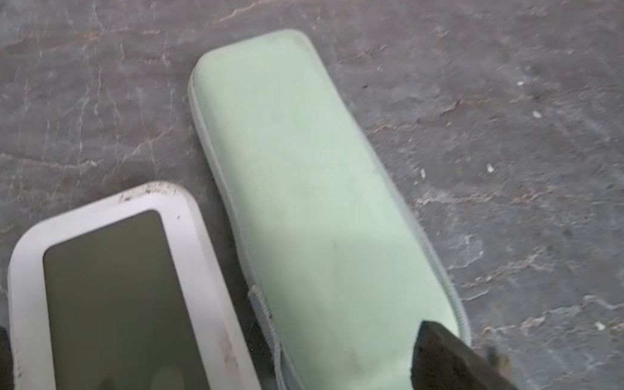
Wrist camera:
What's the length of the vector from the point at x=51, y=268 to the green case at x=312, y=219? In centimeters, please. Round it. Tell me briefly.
Estimated: 10 cm.
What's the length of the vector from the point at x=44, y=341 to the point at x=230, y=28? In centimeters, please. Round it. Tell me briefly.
Estimated: 22 cm.
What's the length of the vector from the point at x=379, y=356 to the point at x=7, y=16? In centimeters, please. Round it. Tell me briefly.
Estimated: 30 cm.
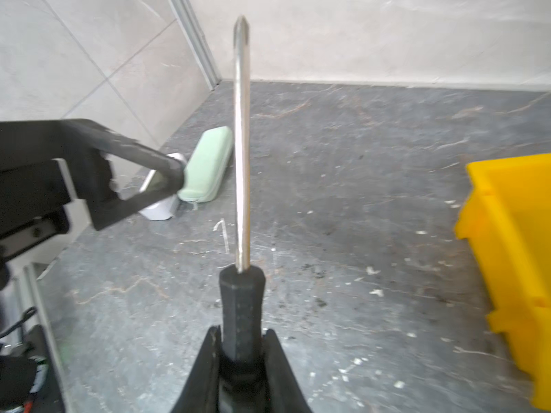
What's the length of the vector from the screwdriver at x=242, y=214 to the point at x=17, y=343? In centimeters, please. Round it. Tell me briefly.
Estimated: 59 cm.
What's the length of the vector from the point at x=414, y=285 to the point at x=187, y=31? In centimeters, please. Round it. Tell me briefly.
Estimated: 79 cm.
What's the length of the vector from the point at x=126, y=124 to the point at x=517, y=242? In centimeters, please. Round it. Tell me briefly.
Estimated: 76 cm.
